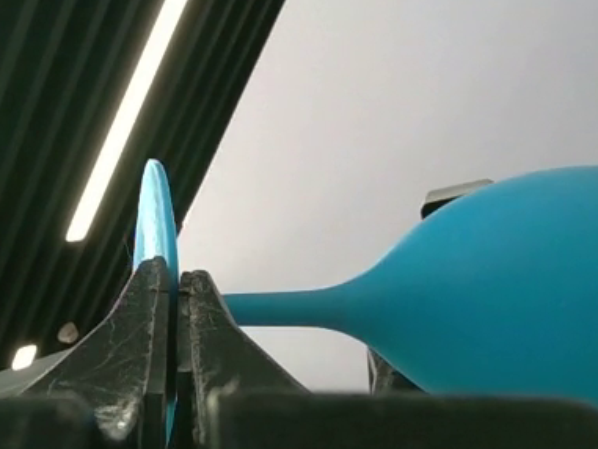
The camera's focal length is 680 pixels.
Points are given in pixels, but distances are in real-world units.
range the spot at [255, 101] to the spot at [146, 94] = 1.7 m
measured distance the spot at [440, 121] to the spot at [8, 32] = 1.5 m
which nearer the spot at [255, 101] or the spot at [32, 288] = the spot at [255, 101]
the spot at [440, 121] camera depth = 0.8 m
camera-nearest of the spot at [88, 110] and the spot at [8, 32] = the spot at [8, 32]
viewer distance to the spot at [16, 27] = 1.9 m
